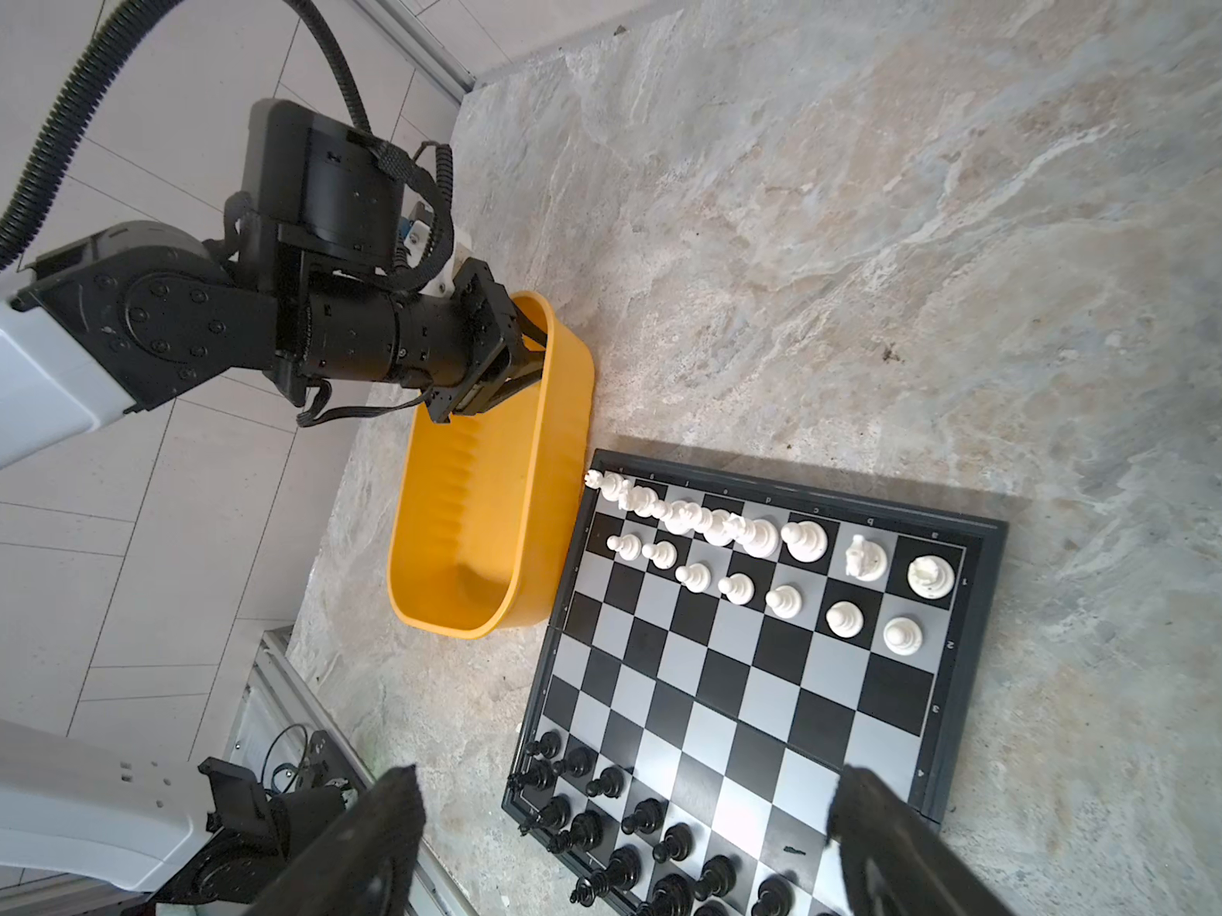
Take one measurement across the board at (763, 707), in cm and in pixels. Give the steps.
Real span ≈ 25.2 cm
Endpoints: (539, 657), (956, 751)
Span in the image = sqrt((956 - 539)^2 + (751 - 657)^2) = 427 px
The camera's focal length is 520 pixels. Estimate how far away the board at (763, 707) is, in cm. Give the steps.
Depth = focal length * real span / span in the image = 520 * 25.2 / 427 = 30.7 cm
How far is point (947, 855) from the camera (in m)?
0.07
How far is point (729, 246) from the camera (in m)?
0.37
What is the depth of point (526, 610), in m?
0.36
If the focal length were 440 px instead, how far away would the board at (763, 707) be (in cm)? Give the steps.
Depth = focal length * real span / span in the image = 440 * 25.2 / 427 = 26.0 cm
